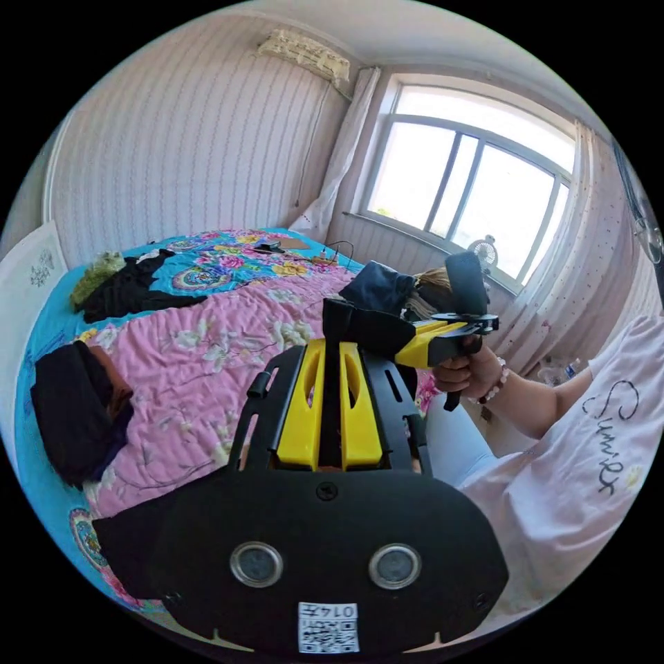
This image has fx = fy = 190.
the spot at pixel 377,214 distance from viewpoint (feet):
8
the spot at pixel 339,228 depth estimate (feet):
9
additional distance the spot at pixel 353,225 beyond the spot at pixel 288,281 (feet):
4
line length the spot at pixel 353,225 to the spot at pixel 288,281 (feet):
6
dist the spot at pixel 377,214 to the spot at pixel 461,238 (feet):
4
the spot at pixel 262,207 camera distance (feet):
7
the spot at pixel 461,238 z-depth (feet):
6
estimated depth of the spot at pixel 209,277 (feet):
4
